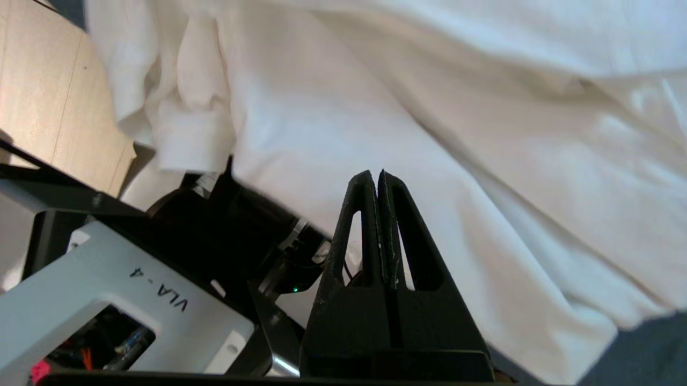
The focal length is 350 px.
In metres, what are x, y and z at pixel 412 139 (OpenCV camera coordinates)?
(0.034, -0.028, 0.173)

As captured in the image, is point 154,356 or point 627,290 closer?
point 627,290

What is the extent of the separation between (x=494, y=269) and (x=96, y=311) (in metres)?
0.324

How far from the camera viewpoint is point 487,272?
0.599ft

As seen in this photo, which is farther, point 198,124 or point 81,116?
point 81,116

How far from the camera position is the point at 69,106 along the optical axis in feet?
3.310

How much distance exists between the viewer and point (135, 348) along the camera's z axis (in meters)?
0.300

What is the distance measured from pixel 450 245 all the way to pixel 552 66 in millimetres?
95

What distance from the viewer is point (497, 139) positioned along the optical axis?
171mm

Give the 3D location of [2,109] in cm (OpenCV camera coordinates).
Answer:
(-109.2, -27.3, 108.6)

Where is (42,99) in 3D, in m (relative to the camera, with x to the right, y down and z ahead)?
(-0.915, -0.286, 1.027)

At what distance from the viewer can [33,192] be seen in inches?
12.82

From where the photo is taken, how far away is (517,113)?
16.7cm

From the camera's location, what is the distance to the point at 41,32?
935 millimetres

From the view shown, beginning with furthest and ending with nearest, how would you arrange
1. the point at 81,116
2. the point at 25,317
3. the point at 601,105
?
the point at 81,116 → the point at 25,317 → the point at 601,105

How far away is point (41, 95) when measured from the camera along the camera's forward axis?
1.023 meters

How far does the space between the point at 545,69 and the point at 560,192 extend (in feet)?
0.195

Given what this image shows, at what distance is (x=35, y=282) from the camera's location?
287 mm

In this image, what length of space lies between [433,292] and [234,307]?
344 millimetres

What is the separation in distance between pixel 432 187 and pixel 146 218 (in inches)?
13.84

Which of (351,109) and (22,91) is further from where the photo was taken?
(22,91)

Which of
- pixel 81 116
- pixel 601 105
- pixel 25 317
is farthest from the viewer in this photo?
pixel 81 116

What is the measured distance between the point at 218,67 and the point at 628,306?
253mm
